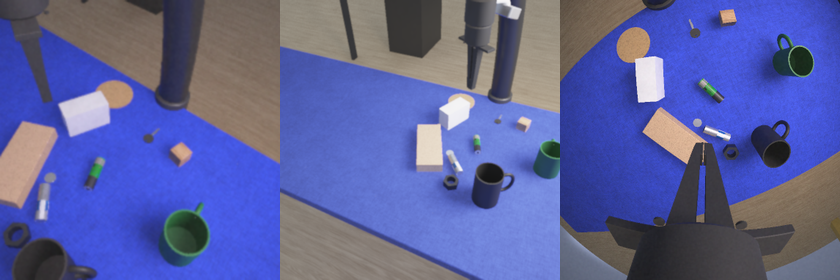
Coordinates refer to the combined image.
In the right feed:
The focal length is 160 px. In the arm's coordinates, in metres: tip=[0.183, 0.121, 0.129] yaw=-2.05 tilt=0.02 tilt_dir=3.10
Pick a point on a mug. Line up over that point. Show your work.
Mug: at (776, 149)
Where the gripper would land: (704, 106)
Offset right in the picture: about 0.193 m
Offset up in the picture: about -0.092 m
Picture right, in the arm's axes = (cos(yaw), sin(yaw)) = (cos(-2.05), sin(-2.05)) = (-0.461, -0.887)
Picture up, in the arm's axes = (-sin(yaw), cos(yaw)) = (0.887, -0.461)
Move = offset right * picture right + offset up * picture up = 0.193 * (-0.461, -0.887) + (-0.092) * (0.887, -0.461) = (-0.171, -0.129) m
Goal = tip + move = (0.183, 0.121) + (-0.171, -0.129) = (0.012, -0.008) m
Distance to move = sqrt((-0.171)^2 + (-0.129)^2) = 0.214 m
Already lined up (within 0.02 m)? 0.214 >= 0.02, so no
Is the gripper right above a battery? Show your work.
Battery: at (711, 90)
Where the gripper would land: (704, 106)
Offset right in the picture: about 0.013 m
Offset up in the picture: about 0.044 m
Picture right, in the arm's axes = (cos(yaw), sin(yaw)) = (cos(-2.05), sin(-2.05)) = (-0.461, -0.887)
Picture up, in the arm's axes = (-sin(yaw), cos(yaw)) = (0.887, -0.461)
Move = offset right * picture right + offset up * picture up = 0.013 * (-0.461, -0.887) + 0.044 * (0.887, -0.461) = (0.033, -0.032) m
Goal = tip + move = (0.183, 0.121) + (0.033, -0.032) = (0.216, 0.089) m
Distance to move = sqrt(0.033^2 + (-0.032)^2) = 0.046 m
Lined up (within 0.02 m)? 0.046 >= 0.02, so no
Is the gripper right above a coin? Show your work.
Coin: at (697, 122)
Where the gripper would land: (704, 106)
Offset right in the picture: about -0.017 m
Offset up in the picture: about -0.041 m
Picture right, in the arm's axes = (cos(yaw), sin(yaw)) = (cos(-2.05), sin(-2.05)) = (-0.461, -0.887)
Picture up, in the arm's axes = (-sin(yaw), cos(yaw)) = (0.887, -0.461)
Move = offset right * picture right + offset up * picture up = -0.017 * (-0.461, -0.887) + (-0.041) * (0.887, -0.461) = (-0.029, 0.034) m
Goal = tip + move = (0.183, 0.121) + (-0.029, 0.034) = (0.154, 0.155) m
Distance to move = sqrt((-0.029)^2 + 0.034^2) = 0.045 m
Lined up (within 0.02 m)? 0.045 >= 0.02, so no
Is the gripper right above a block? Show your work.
Block: at (649, 79)
Where the gripper would land: (704, 106)
Offset right in the picture: about -0.119 m
Offset up in the picture: about 0.070 m
Picture right, in the arm's axes = (cos(yaw), sin(yaw)) = (cos(-2.05), sin(-2.05)) = (-0.461, -0.887)
Picture up, in the arm's axes = (-sin(yaw), cos(yaw)) = (0.887, -0.461)
Move = offset right * picture right + offset up * picture up = -0.119 * (-0.461, -0.887) + 0.070 * (0.887, -0.461) = (0.117, 0.073) m
Goal = tip + move = (0.183, 0.121) + (0.117, 0.073) = (0.300, 0.194) m
Distance to move = sqrt(0.117^2 + 0.073^2) = 0.138 m
Lined up (within 0.02 m)? 0.138 >= 0.02, so no
